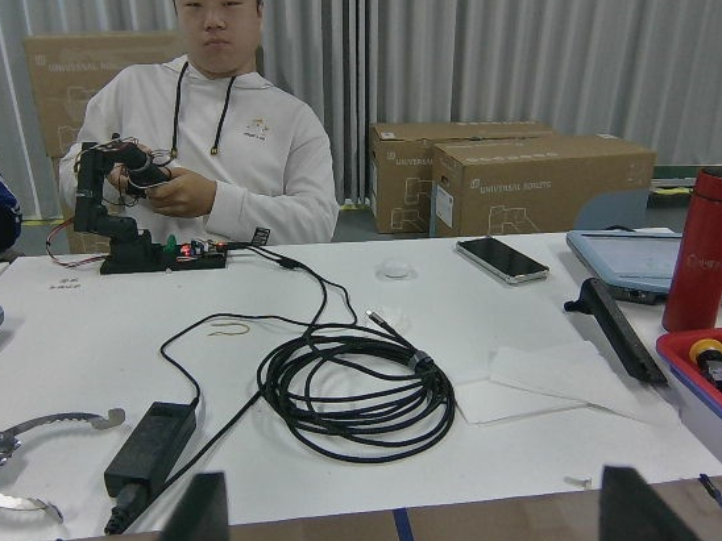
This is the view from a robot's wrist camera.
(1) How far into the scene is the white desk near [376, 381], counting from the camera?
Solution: 72.1cm
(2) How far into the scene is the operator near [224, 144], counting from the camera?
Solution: 129.4cm
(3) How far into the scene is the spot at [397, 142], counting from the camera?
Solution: 291.6cm
